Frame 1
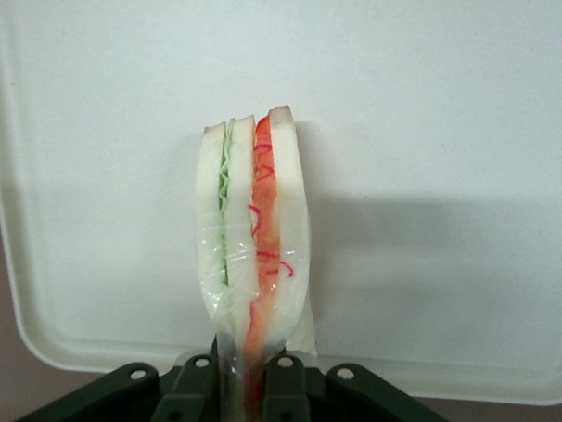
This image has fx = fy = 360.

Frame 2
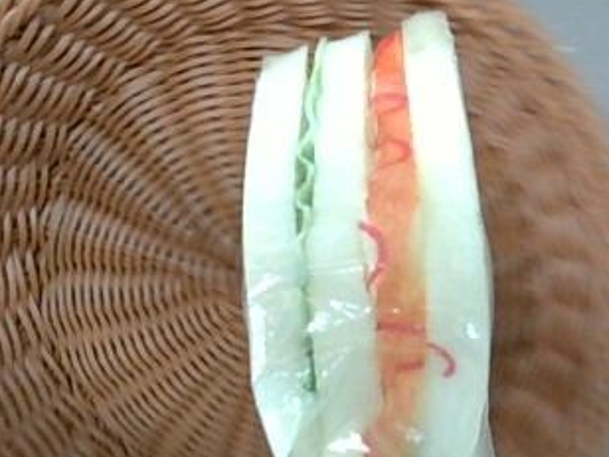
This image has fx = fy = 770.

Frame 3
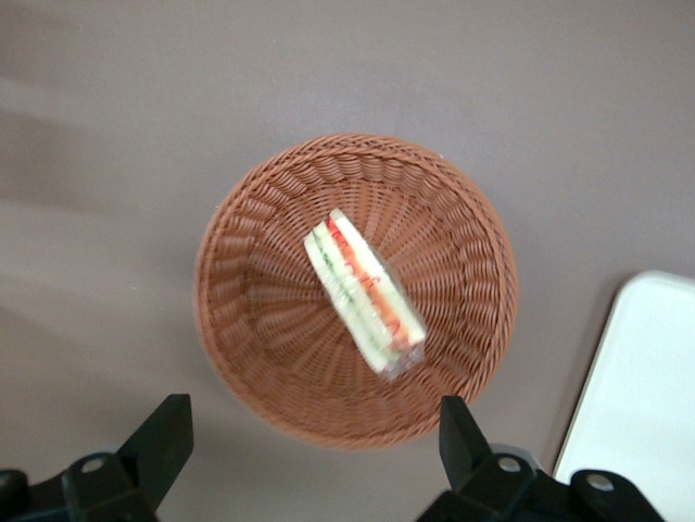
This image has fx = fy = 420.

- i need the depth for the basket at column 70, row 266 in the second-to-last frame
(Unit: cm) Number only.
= 36.1
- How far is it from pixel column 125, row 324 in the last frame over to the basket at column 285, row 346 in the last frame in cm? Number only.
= 17.3
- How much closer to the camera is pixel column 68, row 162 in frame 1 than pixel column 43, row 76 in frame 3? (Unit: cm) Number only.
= 17.9
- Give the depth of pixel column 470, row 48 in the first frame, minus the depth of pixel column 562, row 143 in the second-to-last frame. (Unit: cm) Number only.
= -7.8
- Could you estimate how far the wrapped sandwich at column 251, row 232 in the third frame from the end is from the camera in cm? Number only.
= 14.2
